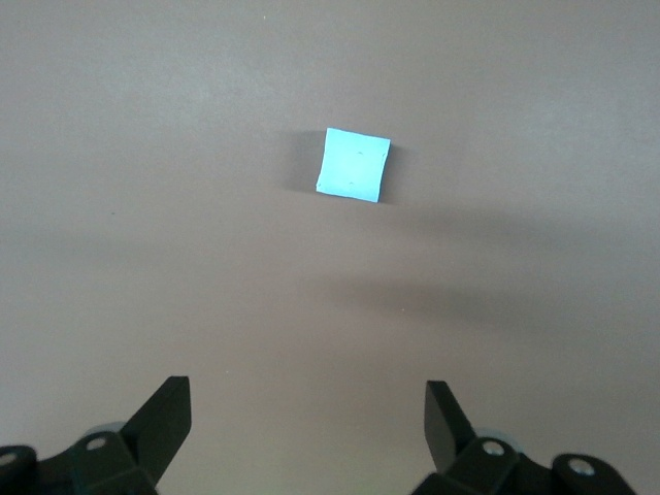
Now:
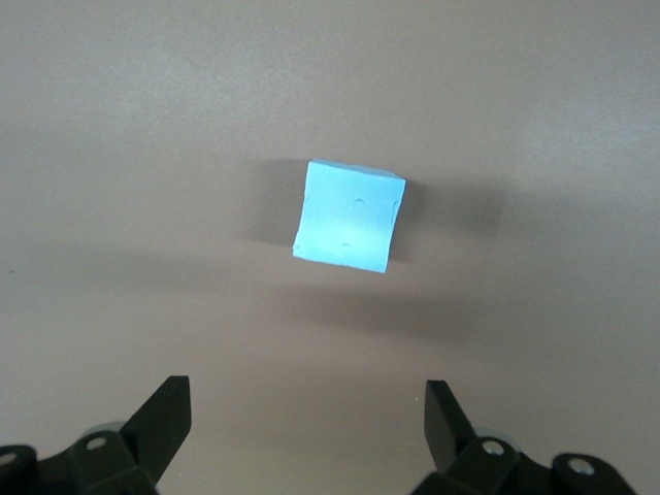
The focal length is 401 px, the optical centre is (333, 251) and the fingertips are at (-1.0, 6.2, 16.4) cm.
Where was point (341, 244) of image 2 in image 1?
[348, 183]
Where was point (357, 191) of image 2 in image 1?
[358, 146]
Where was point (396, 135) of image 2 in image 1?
[386, 113]
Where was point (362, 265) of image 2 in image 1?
[362, 197]
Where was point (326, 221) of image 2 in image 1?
[338, 167]
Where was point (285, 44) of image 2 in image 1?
[310, 52]
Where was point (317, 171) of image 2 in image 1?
[333, 133]
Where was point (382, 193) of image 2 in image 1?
[374, 148]
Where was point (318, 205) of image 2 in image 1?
[333, 156]
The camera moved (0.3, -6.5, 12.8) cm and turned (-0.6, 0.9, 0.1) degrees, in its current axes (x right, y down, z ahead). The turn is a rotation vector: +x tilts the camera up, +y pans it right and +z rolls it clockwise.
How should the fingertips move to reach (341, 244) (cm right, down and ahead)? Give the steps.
In image 1: (348, 183)
Lens distortion: small
Without the rotation = (348, 183) rotated by (0.6, -0.9, -0.1) degrees = (342, 179)
Shift in y = 179 - 244 = -65 px
Pixels from centre = 179 - 251 = -72 px
Depth = (focal length · move down - pixels from centre · move ahead) / shift = (401 · (-6.5) - (-72) · 12.8) / (-65) = (-2606.5 - (-921.6)) / (-65) = -1684.9 / (-65) = 25.9 cm
Right of the camera = (x - centre x) · depth / focal length = (341 - 333) · 25.9 / 401 = 0.5 cm
Down from the camera = (y - centre y) · depth / focal length = (244 - 251) · 25.9 / 401 = -0.5 cm
Offset = (right, down, depth) - fingertips = (0.5, -0.5, 25.9) - (-1.0, 6.2, 16.4) = (1.5, -6.7, 9.5) cm
Between the fingers? no
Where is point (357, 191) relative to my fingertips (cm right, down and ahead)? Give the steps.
In image 1: (358, 146)
Lens distortion: small
Without the rotation = (358, 146) rotated by (0.6, -0.9, -0.1) degrees = (352, 142)
Shift in y = 142 - 191 = -49 px
Pixels from centre = 142 - 251 = -109 px
Depth = (focal length · move down - pixels from centre · move ahead) / shift = (401 · (-6.5) - (-109) · 12.8) / (-49) = (-2606.5 - (-1395.2)) / (-49) = -1211.3 / (-49) = 24.7 cm
Right of the camera = (x - centre x) · depth / focal length = (357 - 333) · 24.7 / 401 = 1.5 cm
Down from the camera = (y - centre y) · depth / focal length = (191 - 251) · 24.7 / 401 = -3.7 cm
Offset = (right, down, depth) - fingertips = (1.5, -3.7, 24.7) - (-1.0, 6.2, 16.4) = (2.5, -9.9, 8.3) cm
Between the fingers? no
